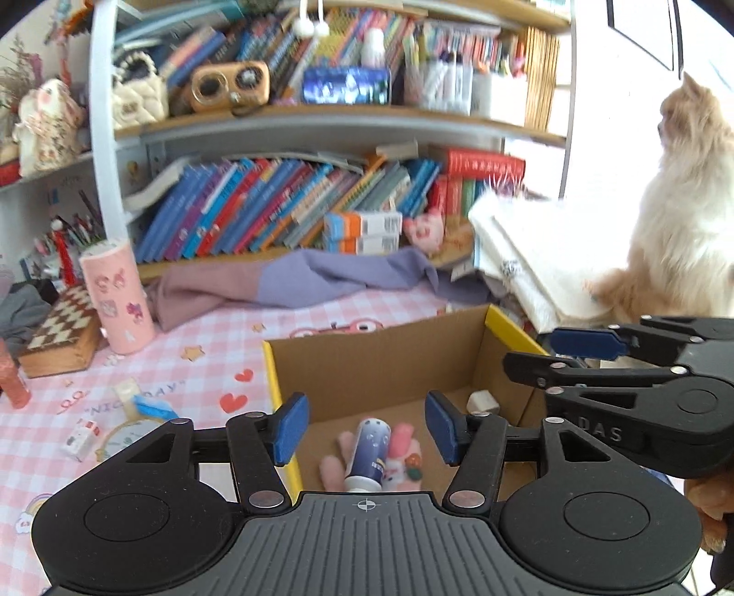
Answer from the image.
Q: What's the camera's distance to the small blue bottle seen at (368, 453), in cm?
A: 27.8 cm
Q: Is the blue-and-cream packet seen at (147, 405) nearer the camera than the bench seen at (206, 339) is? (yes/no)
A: yes
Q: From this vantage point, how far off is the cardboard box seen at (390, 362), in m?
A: 0.342 m
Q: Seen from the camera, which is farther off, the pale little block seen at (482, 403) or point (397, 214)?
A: point (397, 214)
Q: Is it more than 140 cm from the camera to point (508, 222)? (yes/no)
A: no
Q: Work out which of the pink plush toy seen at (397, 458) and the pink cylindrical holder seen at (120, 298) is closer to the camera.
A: the pink plush toy
